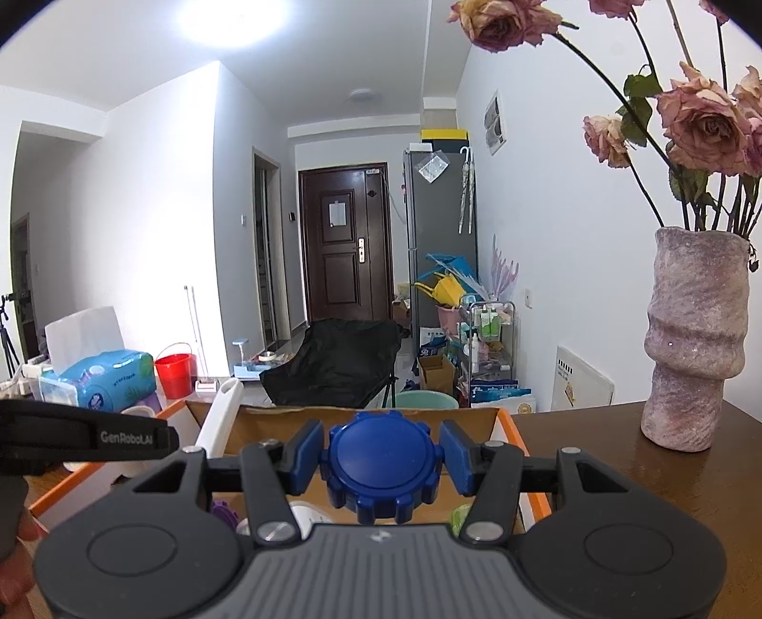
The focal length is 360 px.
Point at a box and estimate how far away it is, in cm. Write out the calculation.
Pixel: (437, 373)
Endpoints: (421, 375), (454, 375)
Size in the image = 454 - 421 = 33 px
Actual size: about 20.1 cm
Distance from the camera = focal length * actual size / size in the image = 360 * 20.1 / 33 = 219.3 cm
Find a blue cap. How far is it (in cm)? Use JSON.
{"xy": [379, 463], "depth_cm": 11.2}
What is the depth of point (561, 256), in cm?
119.2
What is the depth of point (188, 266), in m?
2.382
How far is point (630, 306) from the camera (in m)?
0.765
